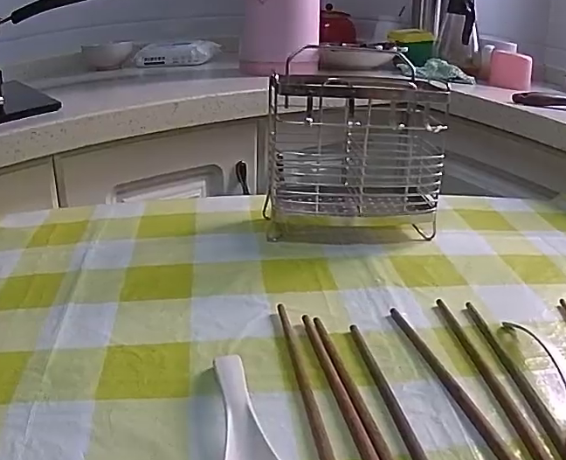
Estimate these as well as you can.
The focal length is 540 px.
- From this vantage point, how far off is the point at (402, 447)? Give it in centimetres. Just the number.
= 26.8
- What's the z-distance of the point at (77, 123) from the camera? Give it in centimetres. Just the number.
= 59.9
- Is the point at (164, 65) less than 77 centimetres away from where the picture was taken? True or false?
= false
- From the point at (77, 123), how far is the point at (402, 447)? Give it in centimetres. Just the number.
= 51.4
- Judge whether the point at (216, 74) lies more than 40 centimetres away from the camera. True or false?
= true
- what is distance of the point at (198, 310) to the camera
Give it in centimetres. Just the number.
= 39.1
